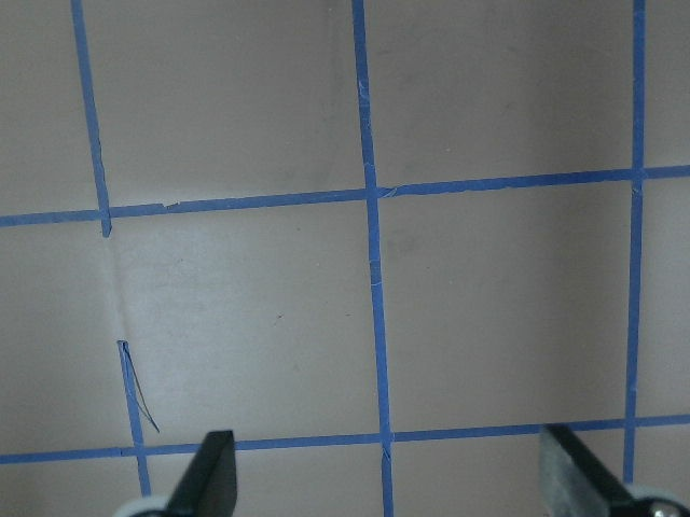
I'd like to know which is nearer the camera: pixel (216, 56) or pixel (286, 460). pixel (216, 56)
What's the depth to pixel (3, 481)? 20.2 inches
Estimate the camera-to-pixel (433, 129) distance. 17.5 inches
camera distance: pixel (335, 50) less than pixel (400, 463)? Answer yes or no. yes
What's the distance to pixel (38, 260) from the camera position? 18.6 inches
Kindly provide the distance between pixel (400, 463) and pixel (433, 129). 12.8 inches
